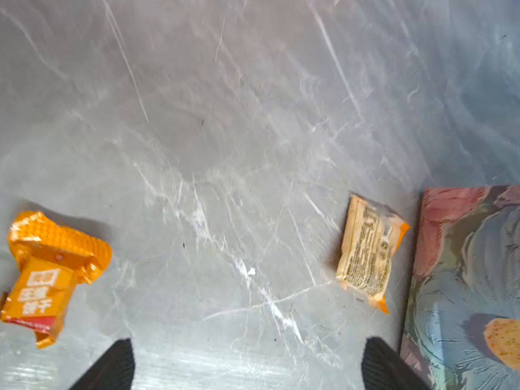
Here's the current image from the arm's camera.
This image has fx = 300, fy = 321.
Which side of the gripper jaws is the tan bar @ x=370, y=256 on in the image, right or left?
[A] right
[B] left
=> [A]
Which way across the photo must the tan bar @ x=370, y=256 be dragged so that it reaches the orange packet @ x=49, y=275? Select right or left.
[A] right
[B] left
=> [B]
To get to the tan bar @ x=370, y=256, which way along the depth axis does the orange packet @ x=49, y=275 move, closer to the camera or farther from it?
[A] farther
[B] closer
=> [A]
